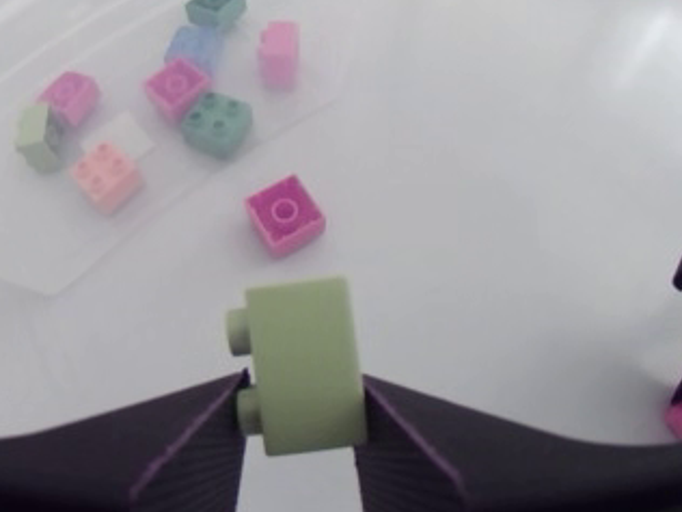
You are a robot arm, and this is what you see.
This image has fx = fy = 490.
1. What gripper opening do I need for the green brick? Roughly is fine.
20 mm.
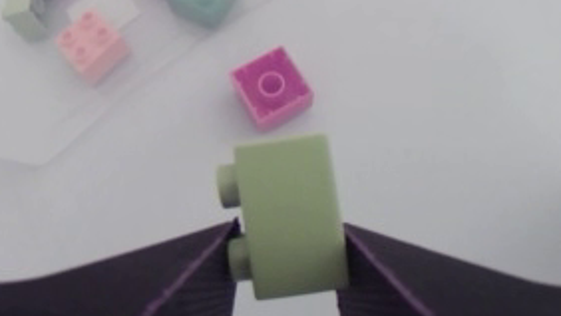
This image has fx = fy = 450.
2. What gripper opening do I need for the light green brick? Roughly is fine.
20 mm.
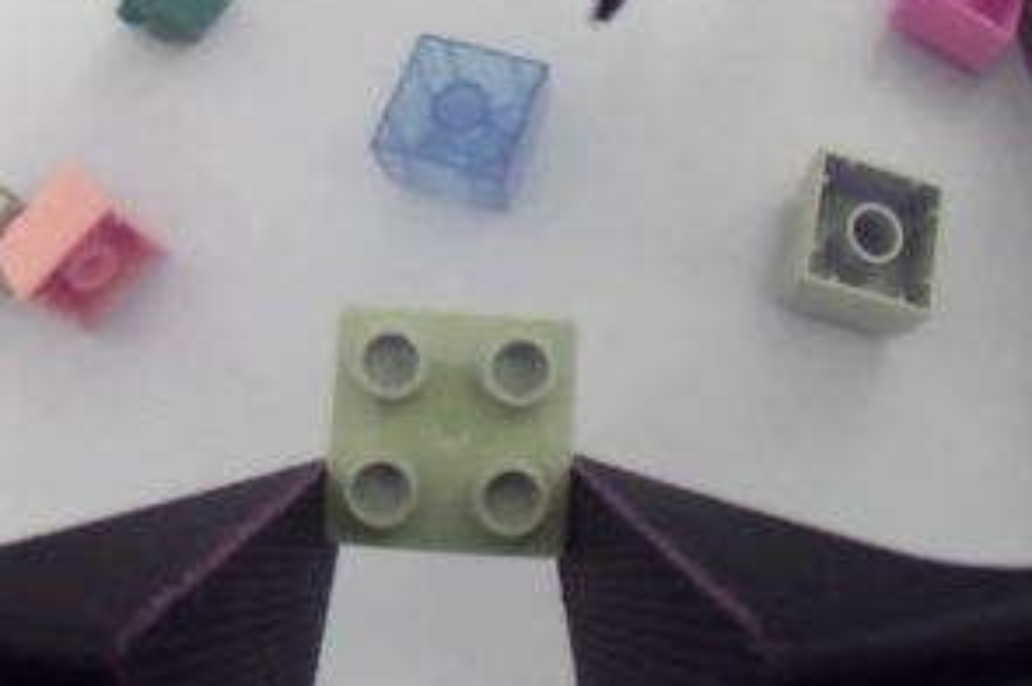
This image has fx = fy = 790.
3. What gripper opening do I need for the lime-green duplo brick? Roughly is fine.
30 mm.
